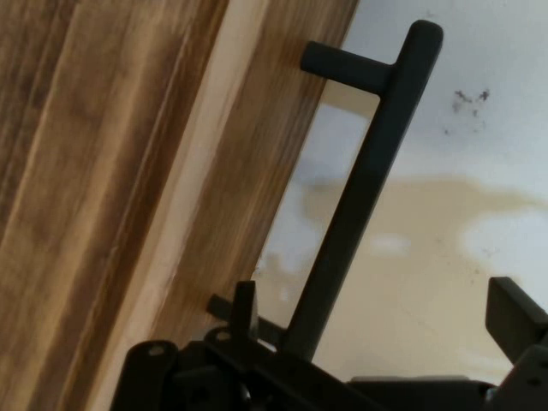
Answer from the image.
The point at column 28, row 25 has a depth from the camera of 0.20 m.
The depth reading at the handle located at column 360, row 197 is 0.22 m.
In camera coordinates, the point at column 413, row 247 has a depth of 0.28 m.
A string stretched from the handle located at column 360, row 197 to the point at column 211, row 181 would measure 0.07 m.
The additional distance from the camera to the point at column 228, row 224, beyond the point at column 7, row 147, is 0.03 m.
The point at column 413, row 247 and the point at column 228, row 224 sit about 0.11 m from each other.
